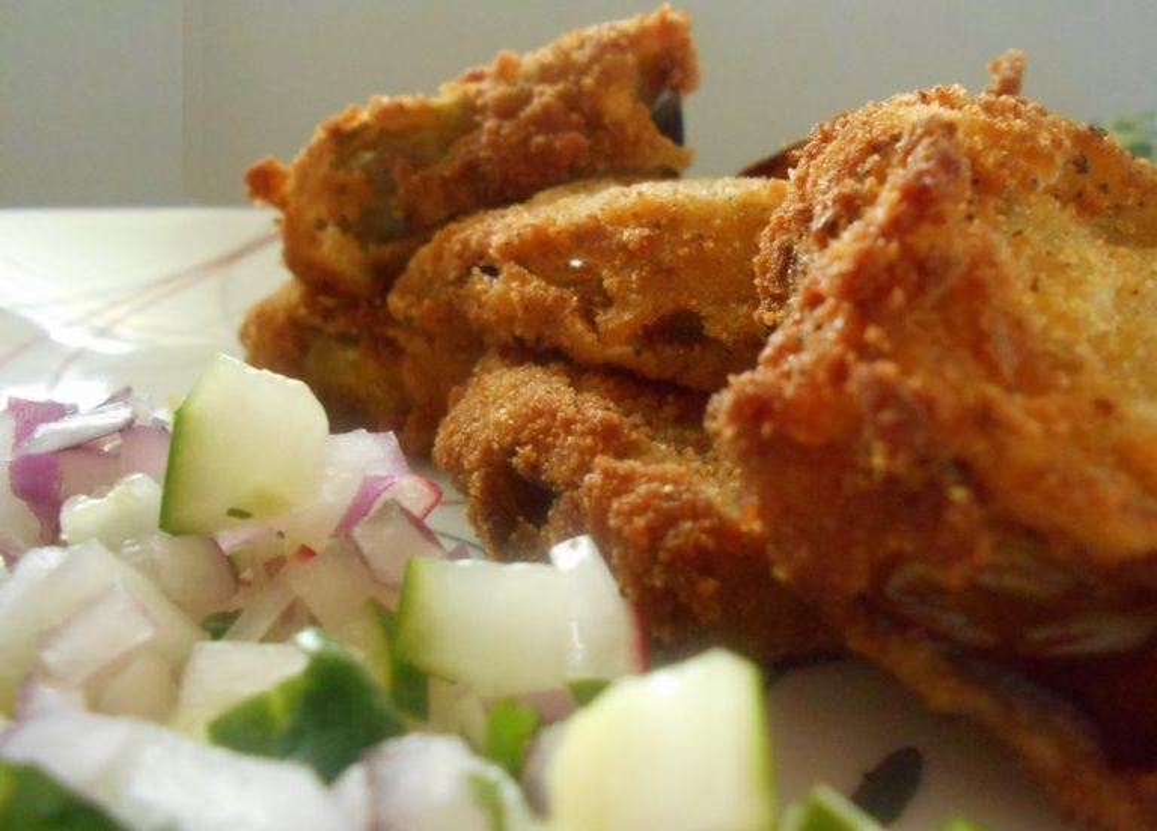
Checking the diced red onion piece @ <342, 483> against the fried food piece @ <478, 148>, the farther from the camera turns out to be the fried food piece.
The depth of the diced cucumber piece @ <515, 624> is 0.13 m.
